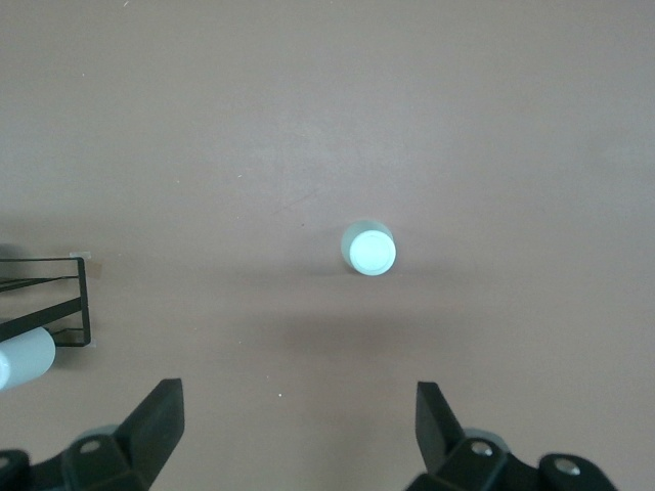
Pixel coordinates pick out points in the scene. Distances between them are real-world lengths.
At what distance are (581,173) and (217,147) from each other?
0.510 metres

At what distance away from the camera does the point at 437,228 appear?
1.834 ft

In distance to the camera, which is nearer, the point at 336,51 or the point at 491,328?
the point at 336,51

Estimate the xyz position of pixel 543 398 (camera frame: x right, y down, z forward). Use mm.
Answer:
(317, 225, 583)

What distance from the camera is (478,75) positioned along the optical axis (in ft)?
1.760

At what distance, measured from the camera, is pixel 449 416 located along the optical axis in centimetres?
12.0

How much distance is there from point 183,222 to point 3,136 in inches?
11.03

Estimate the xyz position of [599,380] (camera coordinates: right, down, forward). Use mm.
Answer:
(397, 196, 579)

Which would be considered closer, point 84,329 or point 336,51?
point 336,51

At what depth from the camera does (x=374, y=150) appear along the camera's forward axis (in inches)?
21.62

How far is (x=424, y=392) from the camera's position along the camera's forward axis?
149 millimetres

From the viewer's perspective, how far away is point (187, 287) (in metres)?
0.573

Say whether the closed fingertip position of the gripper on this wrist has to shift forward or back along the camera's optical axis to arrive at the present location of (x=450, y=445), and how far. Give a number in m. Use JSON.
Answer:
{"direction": "back", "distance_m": 0.050}

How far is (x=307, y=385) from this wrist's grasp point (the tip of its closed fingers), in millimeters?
446

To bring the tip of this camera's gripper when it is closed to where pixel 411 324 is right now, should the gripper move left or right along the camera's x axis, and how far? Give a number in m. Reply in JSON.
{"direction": "right", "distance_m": 0.129}

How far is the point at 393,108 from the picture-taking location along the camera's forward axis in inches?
21.36

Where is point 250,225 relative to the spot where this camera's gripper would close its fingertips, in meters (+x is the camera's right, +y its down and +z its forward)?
(-0.102, -0.090, 0.398)

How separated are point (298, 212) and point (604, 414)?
543 mm

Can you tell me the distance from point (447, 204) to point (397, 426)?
1.104 ft

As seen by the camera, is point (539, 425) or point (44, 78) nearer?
point (44, 78)

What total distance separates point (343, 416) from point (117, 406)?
342 millimetres

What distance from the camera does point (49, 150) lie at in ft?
1.822

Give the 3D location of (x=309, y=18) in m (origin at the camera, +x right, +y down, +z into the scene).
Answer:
(-0.028, -0.309, 0.532)

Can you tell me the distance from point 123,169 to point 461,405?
1.963 feet

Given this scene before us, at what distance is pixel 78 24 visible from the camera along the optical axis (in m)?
0.537
